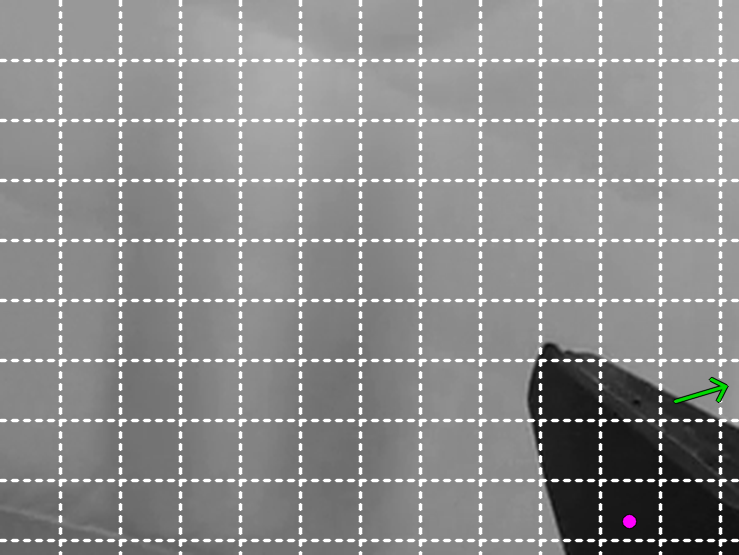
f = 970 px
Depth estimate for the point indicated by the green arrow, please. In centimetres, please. 28.0
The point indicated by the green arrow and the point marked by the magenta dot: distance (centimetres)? 18.2
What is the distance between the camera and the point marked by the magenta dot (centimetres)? 11.1
